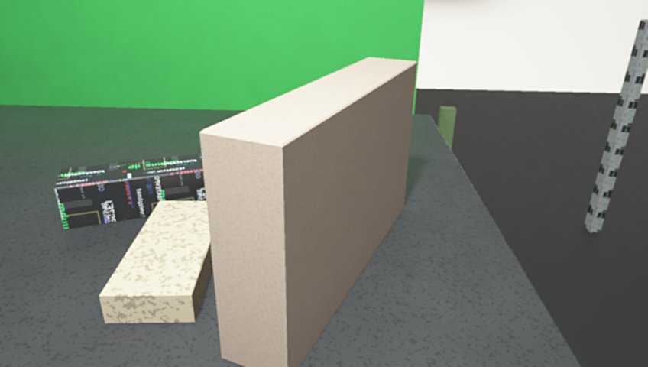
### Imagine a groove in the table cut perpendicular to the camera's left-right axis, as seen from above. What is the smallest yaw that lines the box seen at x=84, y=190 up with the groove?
68 deg

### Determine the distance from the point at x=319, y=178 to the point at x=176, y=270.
5 in

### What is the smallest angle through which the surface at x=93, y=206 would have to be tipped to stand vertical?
0 deg

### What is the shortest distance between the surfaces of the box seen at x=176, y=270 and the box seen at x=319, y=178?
1 in

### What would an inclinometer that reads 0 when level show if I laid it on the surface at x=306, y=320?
90 deg

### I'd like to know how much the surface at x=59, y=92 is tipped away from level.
90 deg

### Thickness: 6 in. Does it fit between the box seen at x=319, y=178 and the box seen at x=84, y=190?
no

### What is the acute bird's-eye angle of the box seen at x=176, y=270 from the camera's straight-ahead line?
2 deg

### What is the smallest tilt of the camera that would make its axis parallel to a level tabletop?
24 deg

